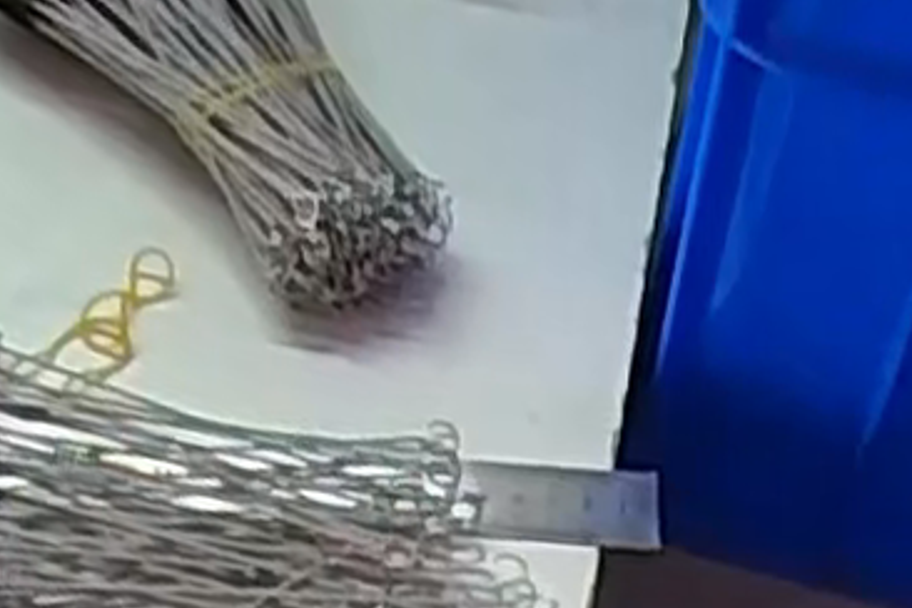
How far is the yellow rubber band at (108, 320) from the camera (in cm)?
54.7
